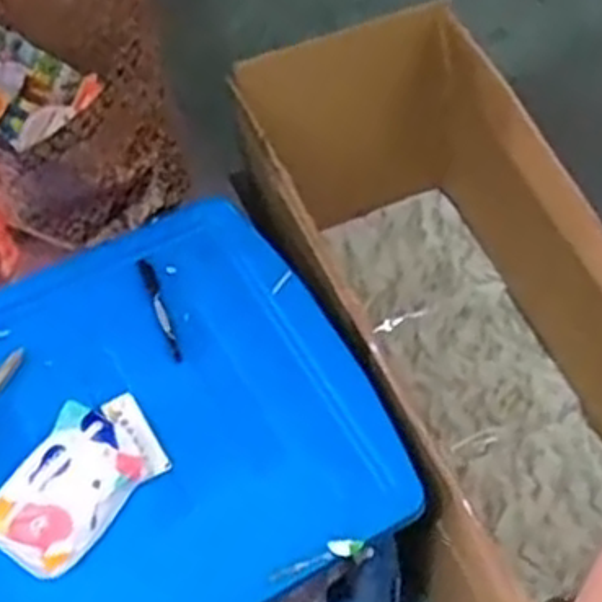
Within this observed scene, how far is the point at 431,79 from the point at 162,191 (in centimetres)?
51.0

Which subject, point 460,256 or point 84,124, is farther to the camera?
point 460,256

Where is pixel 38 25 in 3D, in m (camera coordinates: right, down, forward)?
(-0.304, -0.322, 1.207)

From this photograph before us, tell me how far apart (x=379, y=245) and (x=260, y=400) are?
61.1 centimetres

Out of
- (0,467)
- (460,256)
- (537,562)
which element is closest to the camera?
(0,467)

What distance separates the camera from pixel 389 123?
1.632 m

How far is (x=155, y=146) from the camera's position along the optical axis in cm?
116.3

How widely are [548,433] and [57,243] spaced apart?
70.3 cm

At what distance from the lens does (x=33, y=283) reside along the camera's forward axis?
1143 millimetres

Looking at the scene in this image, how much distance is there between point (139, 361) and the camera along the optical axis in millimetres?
1043

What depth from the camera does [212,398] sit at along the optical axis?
102.1 centimetres

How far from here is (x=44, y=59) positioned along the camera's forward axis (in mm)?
1183

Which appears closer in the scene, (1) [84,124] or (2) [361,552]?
(2) [361,552]

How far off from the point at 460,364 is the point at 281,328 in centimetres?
42.6

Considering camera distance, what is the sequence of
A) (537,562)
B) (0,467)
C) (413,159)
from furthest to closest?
(413,159), (537,562), (0,467)

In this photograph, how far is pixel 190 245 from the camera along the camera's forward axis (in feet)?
3.736

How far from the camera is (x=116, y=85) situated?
1.034 metres

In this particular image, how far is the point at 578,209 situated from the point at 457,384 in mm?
358

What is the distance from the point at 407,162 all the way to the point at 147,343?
79.0 centimetres

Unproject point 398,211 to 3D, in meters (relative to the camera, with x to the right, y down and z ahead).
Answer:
(0.159, -0.145, 1.581)

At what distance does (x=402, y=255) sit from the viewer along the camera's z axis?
157.0 cm

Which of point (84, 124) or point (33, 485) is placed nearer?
point (33, 485)

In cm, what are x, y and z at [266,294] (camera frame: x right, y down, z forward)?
(-3.6, -0.7, 108.4)
